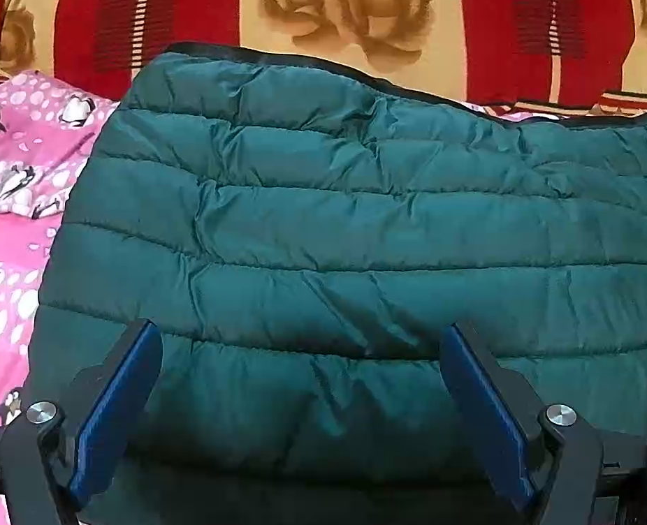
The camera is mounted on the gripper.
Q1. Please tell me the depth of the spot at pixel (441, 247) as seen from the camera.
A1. The scene depth at the spot at pixel (441, 247) is 6.6in.

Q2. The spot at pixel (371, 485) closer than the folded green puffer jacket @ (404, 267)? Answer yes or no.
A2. Yes

